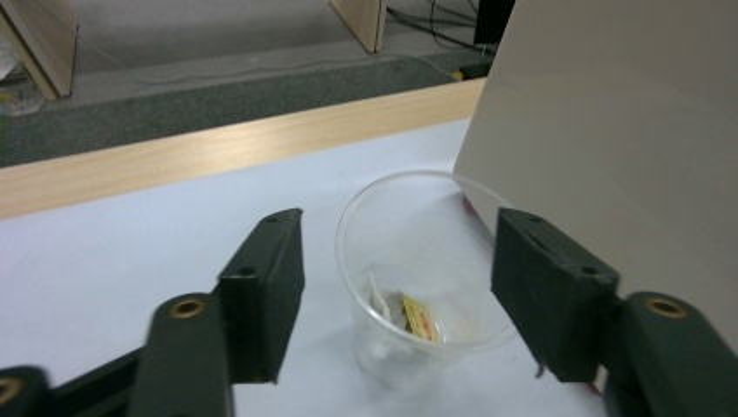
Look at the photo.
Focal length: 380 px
what depth is the spot at (296, 77) at
No need to be exact. Spell it out. Answer: one hundred fifty-two centimetres
What is the depth separation between the spot at (308, 191) and the spot at (23, 26), the farther of the two? No need to be exact. Spell it out. Answer: eighty-seven centimetres
The spot at (573, 200) and the spot at (119, 86): how much farther off is the second one? No need to be exact. Spell it out. Answer: one hundred twenty-two centimetres
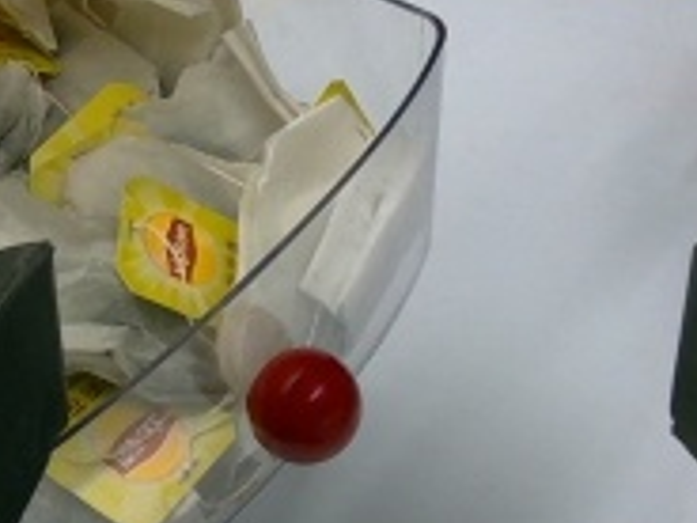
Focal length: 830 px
what depth is the spot at (607, 411) at
No need to be exact. Spell it out. Answer: twenty-seven centimetres
What is the depth separation between the spot at (547, 505) and the spot at (611, 100), the farther of the two? No need to be exact. Spell it out. Answer: twelve centimetres
